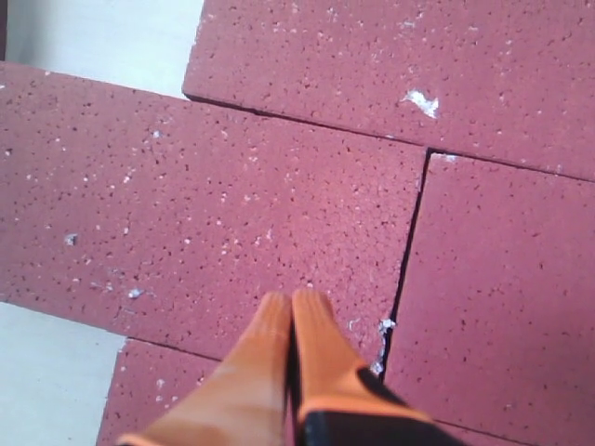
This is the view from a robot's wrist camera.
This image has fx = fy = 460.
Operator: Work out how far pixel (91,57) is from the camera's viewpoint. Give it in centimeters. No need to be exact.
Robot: around 29 centimeters
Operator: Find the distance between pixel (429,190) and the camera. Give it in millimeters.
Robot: around 214 millimeters
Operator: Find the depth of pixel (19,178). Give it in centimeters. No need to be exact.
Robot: around 23 centimeters
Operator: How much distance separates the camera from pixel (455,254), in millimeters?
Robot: around 210 millimeters
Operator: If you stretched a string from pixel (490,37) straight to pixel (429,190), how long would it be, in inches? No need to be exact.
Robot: around 3 inches
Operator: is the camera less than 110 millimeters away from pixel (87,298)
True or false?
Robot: false
